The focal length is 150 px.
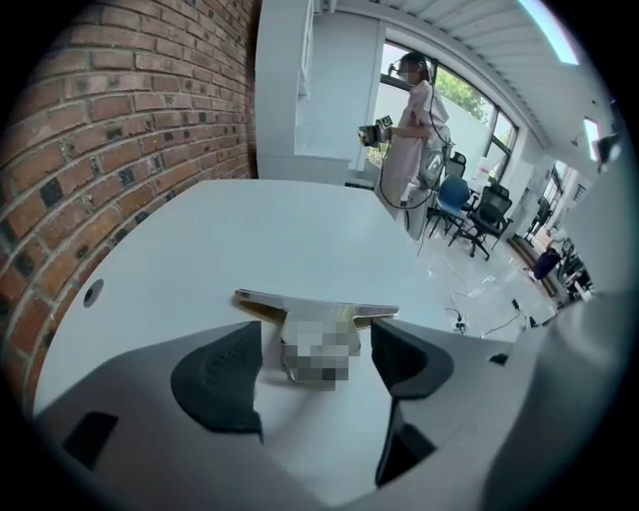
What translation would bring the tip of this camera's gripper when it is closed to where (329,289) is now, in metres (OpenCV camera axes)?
(0.005, -0.008, 0.065)

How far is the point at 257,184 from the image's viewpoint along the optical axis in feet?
1.370

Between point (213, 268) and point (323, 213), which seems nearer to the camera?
point (213, 268)

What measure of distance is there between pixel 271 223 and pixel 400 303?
246mm

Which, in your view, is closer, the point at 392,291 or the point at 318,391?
the point at 318,391

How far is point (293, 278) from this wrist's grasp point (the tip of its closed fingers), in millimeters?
85

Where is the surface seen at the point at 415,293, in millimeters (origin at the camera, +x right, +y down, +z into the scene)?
(130, 56, 177)

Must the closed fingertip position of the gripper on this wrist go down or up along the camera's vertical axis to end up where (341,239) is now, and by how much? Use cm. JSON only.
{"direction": "up", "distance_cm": 7.5}

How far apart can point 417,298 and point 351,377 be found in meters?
0.129

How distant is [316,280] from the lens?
0.183 m

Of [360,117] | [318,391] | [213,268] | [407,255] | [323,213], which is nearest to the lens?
[318,391]

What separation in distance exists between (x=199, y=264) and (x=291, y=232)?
0.498ft

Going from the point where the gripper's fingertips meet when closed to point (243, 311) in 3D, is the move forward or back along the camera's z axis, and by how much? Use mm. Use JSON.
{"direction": "forward", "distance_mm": 34}

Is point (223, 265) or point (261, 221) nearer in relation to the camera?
point (223, 265)

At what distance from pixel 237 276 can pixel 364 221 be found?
258 millimetres

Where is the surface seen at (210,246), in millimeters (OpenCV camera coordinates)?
(-173, -10, 210)

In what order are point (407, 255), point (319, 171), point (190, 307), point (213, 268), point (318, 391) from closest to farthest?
point (318, 391)
point (190, 307)
point (213, 268)
point (407, 255)
point (319, 171)

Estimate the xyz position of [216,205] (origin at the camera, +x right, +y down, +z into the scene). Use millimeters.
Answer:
(-245, -112, 310)

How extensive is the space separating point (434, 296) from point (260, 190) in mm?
453

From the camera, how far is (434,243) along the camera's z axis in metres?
1.572

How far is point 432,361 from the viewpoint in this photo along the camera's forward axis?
0.123 feet

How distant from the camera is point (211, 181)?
43.5 cm

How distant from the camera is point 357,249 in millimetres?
235

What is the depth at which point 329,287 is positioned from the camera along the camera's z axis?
0.581ft

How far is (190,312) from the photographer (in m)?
0.131

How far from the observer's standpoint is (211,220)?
26.2cm
